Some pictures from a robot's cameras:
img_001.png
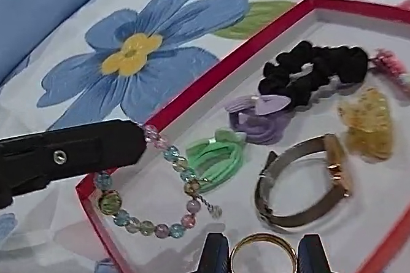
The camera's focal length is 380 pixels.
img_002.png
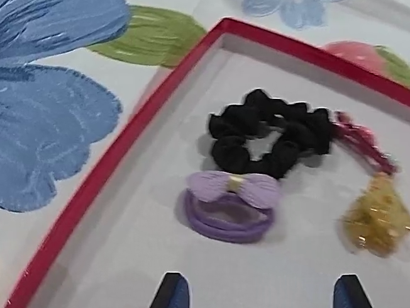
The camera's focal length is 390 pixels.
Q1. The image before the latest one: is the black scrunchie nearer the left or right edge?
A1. right

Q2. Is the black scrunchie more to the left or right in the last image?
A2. right

